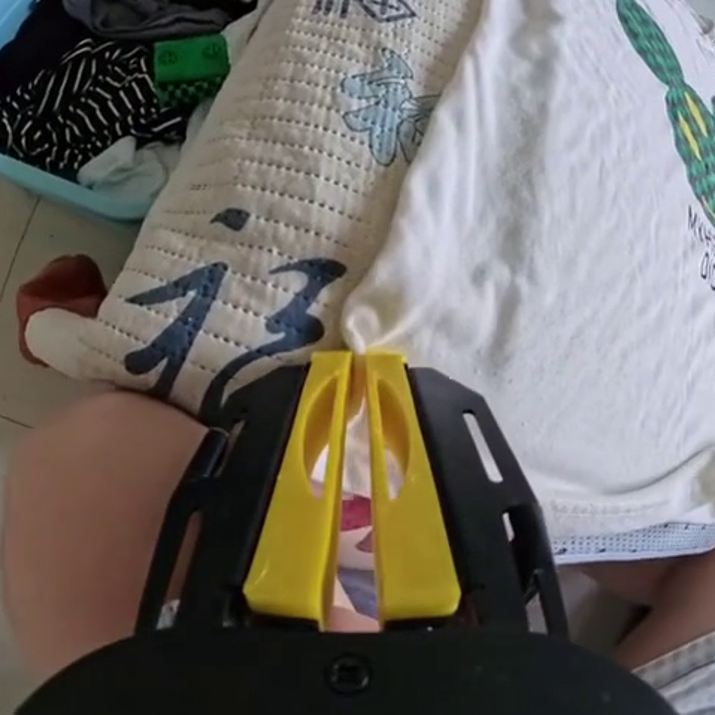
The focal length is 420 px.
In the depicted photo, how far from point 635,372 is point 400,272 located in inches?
6.91

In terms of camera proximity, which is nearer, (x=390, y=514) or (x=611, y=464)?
(x=390, y=514)

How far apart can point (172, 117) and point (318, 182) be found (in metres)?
0.346

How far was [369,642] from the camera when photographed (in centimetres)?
5.1

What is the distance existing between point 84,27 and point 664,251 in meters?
0.641

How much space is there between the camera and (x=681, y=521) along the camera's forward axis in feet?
0.873

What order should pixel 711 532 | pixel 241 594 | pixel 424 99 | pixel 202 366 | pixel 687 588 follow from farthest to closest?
pixel 687 588, pixel 711 532, pixel 424 99, pixel 202 366, pixel 241 594

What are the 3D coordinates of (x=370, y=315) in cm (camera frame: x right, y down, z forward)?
(0.5, -1.7, 16.7)

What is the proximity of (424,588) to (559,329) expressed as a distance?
0.180 metres

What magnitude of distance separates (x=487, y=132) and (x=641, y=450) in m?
0.219

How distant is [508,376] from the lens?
19.2cm

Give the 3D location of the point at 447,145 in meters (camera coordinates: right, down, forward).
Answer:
(0.044, -0.102, 0.185)

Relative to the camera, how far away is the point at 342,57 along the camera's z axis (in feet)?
0.608

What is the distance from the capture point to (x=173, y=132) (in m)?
0.410

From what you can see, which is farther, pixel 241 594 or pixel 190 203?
pixel 190 203

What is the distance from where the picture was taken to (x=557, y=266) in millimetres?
207

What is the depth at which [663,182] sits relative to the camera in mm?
258

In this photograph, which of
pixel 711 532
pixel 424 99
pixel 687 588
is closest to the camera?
pixel 424 99

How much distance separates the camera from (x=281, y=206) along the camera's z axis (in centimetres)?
16.8

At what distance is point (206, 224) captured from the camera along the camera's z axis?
6.70 inches

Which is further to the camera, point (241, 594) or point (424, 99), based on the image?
point (424, 99)

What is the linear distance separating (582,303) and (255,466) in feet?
0.669

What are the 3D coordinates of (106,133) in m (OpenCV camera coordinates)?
(-0.290, -0.256, 0.390)
